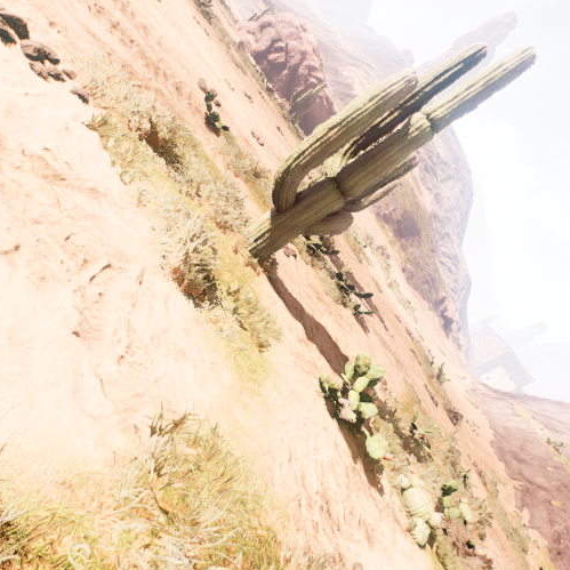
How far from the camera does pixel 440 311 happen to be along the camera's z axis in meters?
47.0

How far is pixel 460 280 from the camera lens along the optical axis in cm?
6723

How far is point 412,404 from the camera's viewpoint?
749 centimetres

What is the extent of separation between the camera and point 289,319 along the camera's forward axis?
4.15 metres

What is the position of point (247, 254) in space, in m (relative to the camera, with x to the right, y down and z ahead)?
(-0.38, -0.32, 3.93)

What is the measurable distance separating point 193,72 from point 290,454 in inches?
294

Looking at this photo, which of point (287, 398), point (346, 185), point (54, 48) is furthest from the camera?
point (346, 185)

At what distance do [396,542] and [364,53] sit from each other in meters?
92.8

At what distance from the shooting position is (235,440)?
2140mm

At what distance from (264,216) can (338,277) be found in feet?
11.2

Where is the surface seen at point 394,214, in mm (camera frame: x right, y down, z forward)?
(11646, -7373, 37888)

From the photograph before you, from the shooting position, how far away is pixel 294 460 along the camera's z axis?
252 centimetres

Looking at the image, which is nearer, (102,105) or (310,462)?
(310,462)

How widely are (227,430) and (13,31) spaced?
313 cm

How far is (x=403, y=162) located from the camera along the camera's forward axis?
29.6 ft

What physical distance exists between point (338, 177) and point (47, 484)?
3584mm

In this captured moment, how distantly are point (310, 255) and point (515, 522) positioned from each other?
972 cm

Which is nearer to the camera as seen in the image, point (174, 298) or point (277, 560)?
point (277, 560)

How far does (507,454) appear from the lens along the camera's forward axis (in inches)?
561

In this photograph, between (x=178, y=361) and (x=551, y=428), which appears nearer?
(x=178, y=361)

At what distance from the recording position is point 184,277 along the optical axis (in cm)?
260

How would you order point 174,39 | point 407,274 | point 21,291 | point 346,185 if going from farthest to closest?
1. point 407,274
2. point 174,39
3. point 346,185
4. point 21,291

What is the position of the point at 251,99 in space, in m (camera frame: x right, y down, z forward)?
(-1.07, -6.32, 12.96)
